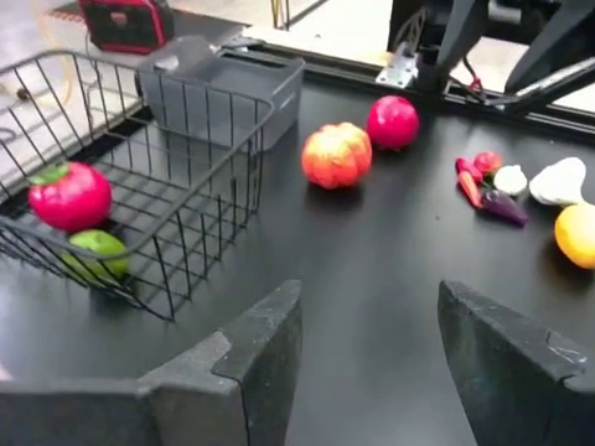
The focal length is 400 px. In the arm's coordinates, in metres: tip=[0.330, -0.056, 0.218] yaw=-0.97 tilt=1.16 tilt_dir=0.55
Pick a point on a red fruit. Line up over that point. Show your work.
Red fruit: at (393, 122)
Spot straight below the gripper: below the image
Gap right in the image ≈ 0.081 m
Gap up in the image ≈ 0.407 m
Image right, in the arm's axes = (cos(yaw), sin(yaw)) = (cos(-0.97), sin(-0.97)) = (0.565, -0.825)
Image up, in the arm's axes = (-sin(yaw), cos(yaw)) = (0.825, 0.565)
Move = gap right × image right + gap up × image up = 0.081 × (0.565, -0.825) + 0.407 × (0.825, 0.565) = (0.382, 0.163) m
Target = tip + move = (0.330, -0.056) + (0.382, 0.163) = (0.712, 0.107) m
Distance to move = √(0.382² + 0.163²) = 0.415 m
Lined up before the move (within 0.02 m)? 0.415 ≥ 0.02, so no
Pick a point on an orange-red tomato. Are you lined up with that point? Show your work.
Orange-red tomato: at (337, 156)
Spot straight below the gripper: below the image
Gap right in the image ≈ 0.007 m
Gap up in the image ≈ 0.315 m
Image right, in the arm's axes = (cos(yaw), sin(yaw)) = (cos(-0.97), sin(-0.97)) = (0.565, -0.825)
Image up, in the arm's axes = (-sin(yaw), cos(yaw)) = (0.825, 0.565)
Move = gap right × image right + gap up × image up = 0.007 × (0.565, -0.825) + 0.315 × (0.825, 0.565) = (0.264, 0.172) m
Target = tip + move = (0.330, -0.056) + (0.264, 0.172) = (0.594, 0.116) m
Distance to move = √(0.264² + 0.172²) = 0.315 m
Lined up (within 0.02 m)? 0.315 ≥ 0.02, so no
